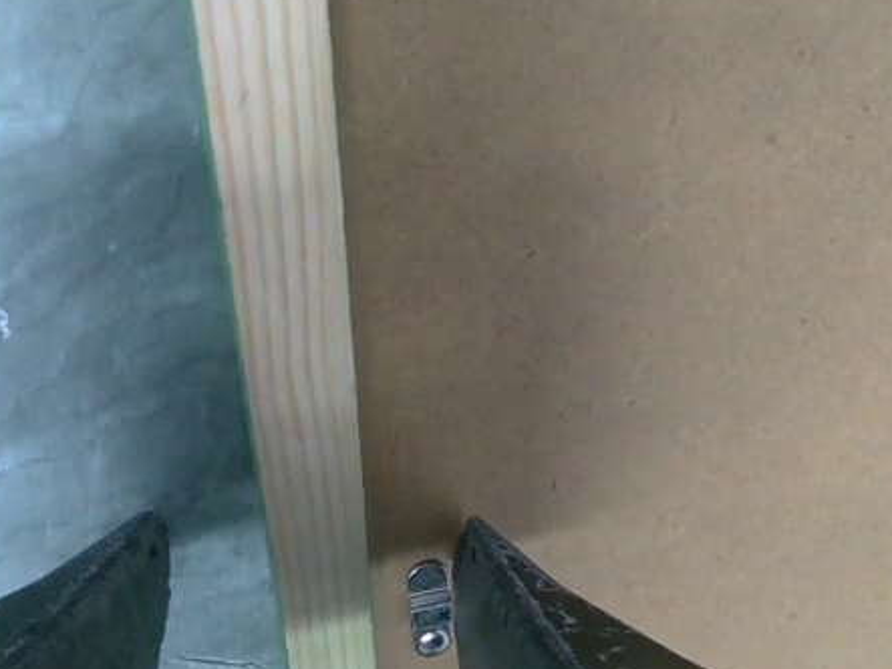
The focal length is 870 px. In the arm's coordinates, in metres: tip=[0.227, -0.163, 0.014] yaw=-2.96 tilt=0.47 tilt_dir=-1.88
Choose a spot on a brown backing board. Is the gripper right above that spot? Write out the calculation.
Brown backing board: at (776, 220)
Where the gripper would land: (308, 530)
Error right in the image ≈ 0.074 m
Error up in the image ≈ 0.052 m
Image right, in the arm's axes = (cos(yaw), sin(yaw)) = (cos(-2.96), sin(-2.96)) = (-0.984, -0.181)
Image up, in the arm's axes = (-sin(yaw), cos(yaw)) = (0.181, -0.984)
Move = error right * image right + error up * image up = 0.074 * (-0.984, -0.181) + 0.052 * (0.181, -0.984) = (-0.063, -0.065) m
Target = tip + move = (0.227, -0.163) + (-0.063, -0.065) = (0.164, -0.228) m
Length of the move = sqrt((-0.063)^2 + (-0.065)^2) = 0.091 m
Lined up (within 0.02 m)? 0.091 >= 0.02, so no
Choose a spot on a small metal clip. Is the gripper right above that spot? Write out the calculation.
Small metal clip: at (425, 579)
Where the gripper would land: (308, 530)
Error right in the image ≈ 0.022 m
Error up in the image ≈ -0.013 m
Image right, in the arm's axes = (cos(yaw), sin(yaw)) = (cos(-2.96), sin(-2.96)) = (-0.984, -0.181)
Image up, in the arm's axes = (-sin(yaw), cos(yaw)) = (0.181, -0.984)
Move = error right * image right + error up * image up = 0.022 * (-0.984, -0.181) + (-0.013) * (0.181, -0.984) = (-0.024, 0.009) m
Target = tip + move = (0.227, -0.163) + (-0.024, 0.009) = (0.203, -0.154) m
Length of the move = sqrt((-0.024)^2 + 0.009^2) = 0.026 m
Lined up (within 0.02 m)? 0.026 >= 0.02, so no
